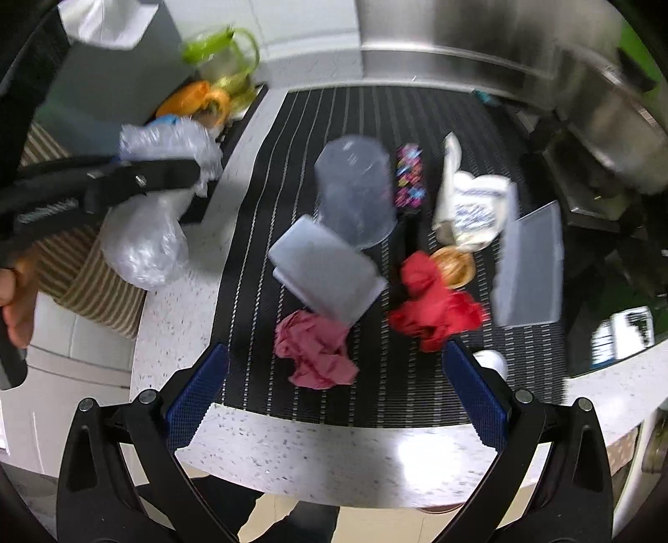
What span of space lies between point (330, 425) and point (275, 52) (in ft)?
1.64

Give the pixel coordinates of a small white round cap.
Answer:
(493, 361)

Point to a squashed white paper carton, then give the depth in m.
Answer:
(472, 213), 0.187 m

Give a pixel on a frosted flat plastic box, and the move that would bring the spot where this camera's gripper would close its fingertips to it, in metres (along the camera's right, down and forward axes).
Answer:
(330, 274), offset (-0.003, -0.034, 0.034)

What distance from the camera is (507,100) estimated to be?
279 millimetres

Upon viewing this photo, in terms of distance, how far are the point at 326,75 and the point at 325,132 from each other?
0.17m

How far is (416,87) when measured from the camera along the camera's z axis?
312 millimetres

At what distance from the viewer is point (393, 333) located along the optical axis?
0.18m

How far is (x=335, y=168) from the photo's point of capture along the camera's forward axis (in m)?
0.16

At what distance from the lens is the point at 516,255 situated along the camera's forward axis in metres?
0.18

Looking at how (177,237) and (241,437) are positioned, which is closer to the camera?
(177,237)

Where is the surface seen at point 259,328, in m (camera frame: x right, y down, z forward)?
(-0.059, 0.045, 0.195)

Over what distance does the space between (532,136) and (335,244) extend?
0.907ft

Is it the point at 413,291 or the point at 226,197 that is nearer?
the point at 413,291

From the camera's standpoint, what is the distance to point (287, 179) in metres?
0.25

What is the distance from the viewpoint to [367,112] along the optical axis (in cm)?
29.0

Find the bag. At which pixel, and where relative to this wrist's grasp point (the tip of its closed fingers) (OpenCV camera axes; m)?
(144, 247), offset (-0.105, -0.049, -0.015)

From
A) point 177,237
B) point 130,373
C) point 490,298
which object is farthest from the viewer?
point 130,373

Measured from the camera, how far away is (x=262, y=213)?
0.24 m

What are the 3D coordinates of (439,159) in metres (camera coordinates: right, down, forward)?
(0.113, -0.118, 0.238)

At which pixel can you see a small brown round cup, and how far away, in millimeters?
[453,267], 176 millimeters

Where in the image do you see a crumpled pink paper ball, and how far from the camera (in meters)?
(315,355), 0.141 meters

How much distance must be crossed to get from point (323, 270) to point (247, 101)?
1.122 ft
